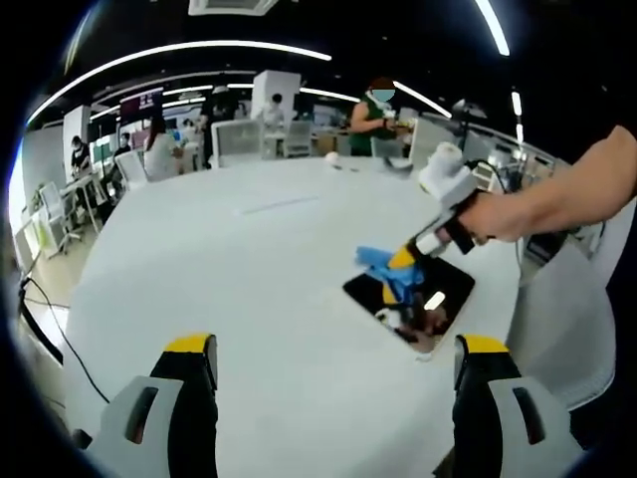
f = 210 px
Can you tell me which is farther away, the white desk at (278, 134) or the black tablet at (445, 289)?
the white desk
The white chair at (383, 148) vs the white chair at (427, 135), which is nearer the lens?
the white chair at (427, 135)
